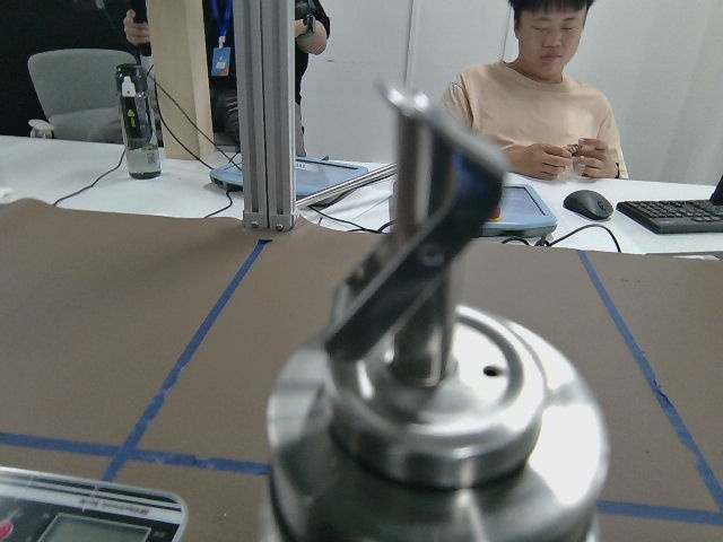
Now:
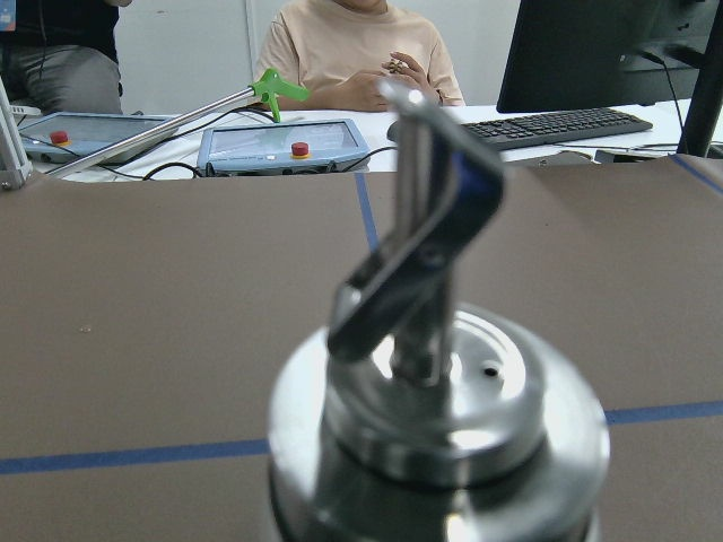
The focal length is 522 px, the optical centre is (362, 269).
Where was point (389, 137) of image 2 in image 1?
[566, 206]
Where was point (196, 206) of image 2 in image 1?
hidden
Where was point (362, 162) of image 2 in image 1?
[549, 230]
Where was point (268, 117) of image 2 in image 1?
hidden
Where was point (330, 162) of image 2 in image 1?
[518, 227]
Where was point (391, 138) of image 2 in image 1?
[569, 207]
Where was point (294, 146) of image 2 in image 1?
hidden
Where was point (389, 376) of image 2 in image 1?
moved
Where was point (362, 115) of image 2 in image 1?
[534, 180]
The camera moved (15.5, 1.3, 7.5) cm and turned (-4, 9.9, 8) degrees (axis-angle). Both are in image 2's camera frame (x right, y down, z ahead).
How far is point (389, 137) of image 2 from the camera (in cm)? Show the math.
Same point in image 1: (566, 206)
Lens distortion: small
With the camera's turn undone = (566, 206) rotated by (4, -9.9, -8) degrees = (457, 152)
Disparity in x = 457 − 389 = 68 px
Pixels from centre = 457 − 362 = 95 px
Depth = (focal length × move right − pixels from centre × move ahead) / disparity = (522 × 15.5 − 95 × 7.5) / 68 = (8091 − 712.5) / 68 = 7378.5 / 68 = 108.5 cm
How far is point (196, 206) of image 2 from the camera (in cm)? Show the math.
Same point in image 1: hidden, so can't triangulate
Estimated depth ≈ 54.8 cm
